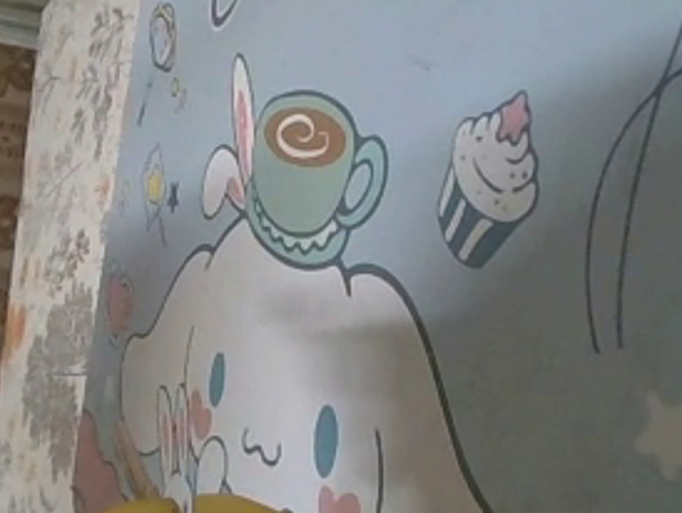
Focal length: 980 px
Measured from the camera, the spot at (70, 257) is 540 mm away.
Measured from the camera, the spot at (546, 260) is 102 mm away.
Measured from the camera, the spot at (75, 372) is 498 mm away.
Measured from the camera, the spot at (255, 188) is 152 mm away.
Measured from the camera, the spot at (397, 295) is 120 mm away.
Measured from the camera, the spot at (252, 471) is 141 mm away.
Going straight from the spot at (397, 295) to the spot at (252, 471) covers 38 mm.
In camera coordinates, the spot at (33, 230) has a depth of 645 mm.
